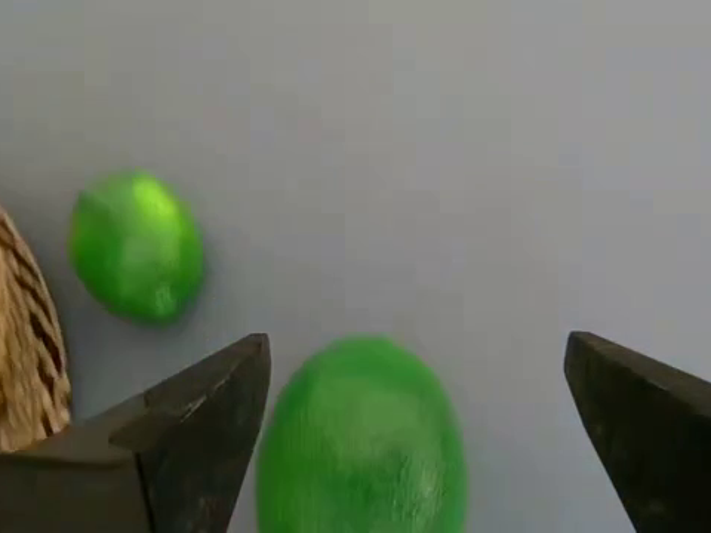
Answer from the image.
how far is the green lime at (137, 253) from the camera along each axis (x right, y down, z forward)? give three numbers in cm. (-8.9, -0.6, 18.2)
